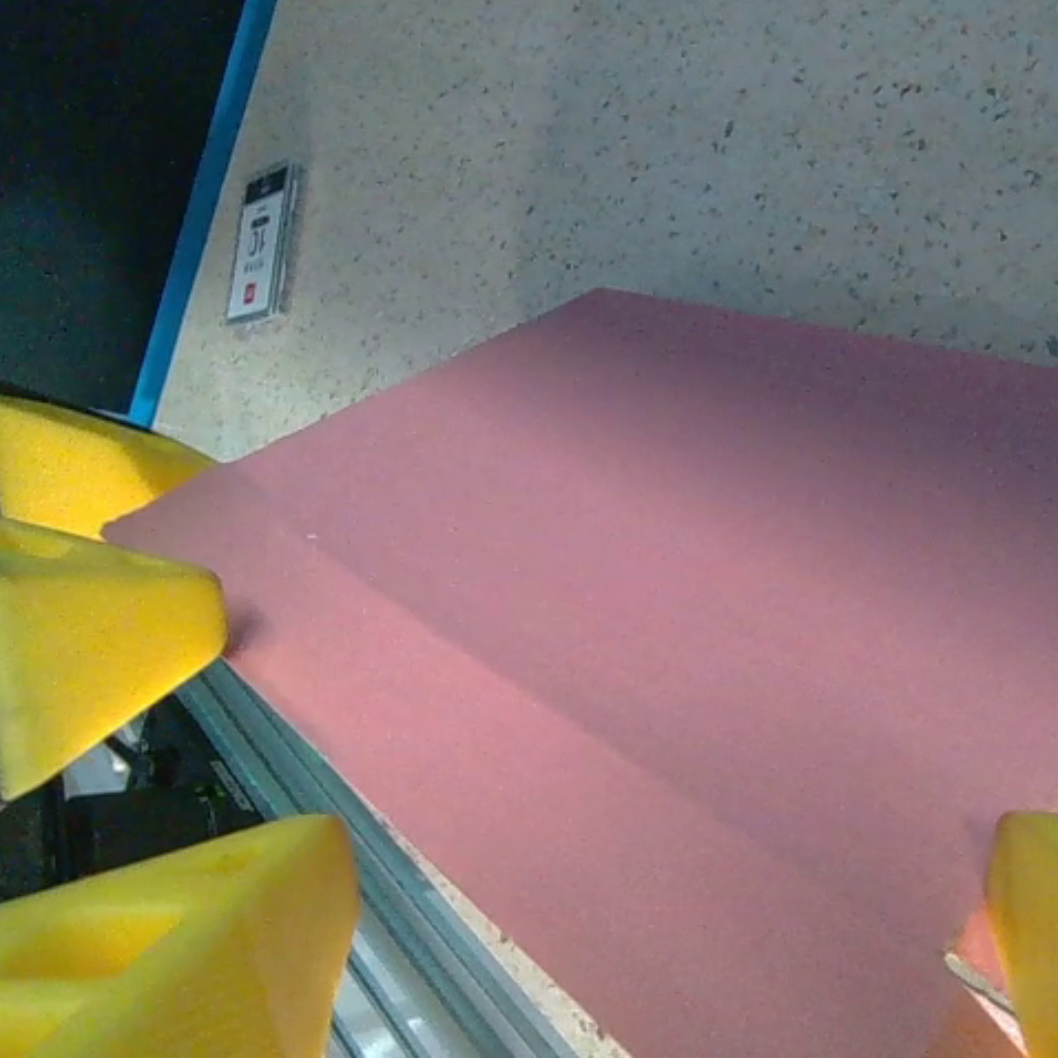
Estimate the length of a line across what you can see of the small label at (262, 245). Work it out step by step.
True size ≈ 8.9 cm
Edge pixels: (253, 320), (272, 166)
Size in pixels = √((272 - 253)² + (320 - 166)²) = 155 px
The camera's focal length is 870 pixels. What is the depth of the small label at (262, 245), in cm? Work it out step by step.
Depth = focal length × true size / size in pixels = 870 × 8.9 / 155 = 50.0 cm
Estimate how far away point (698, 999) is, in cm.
9.2
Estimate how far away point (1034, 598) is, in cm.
12.8
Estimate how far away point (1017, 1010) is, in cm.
8.7
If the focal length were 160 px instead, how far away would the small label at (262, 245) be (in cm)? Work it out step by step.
Depth = focal length × true size / size in pixels = 160 × 8.9 / 155 = 9.2 cm
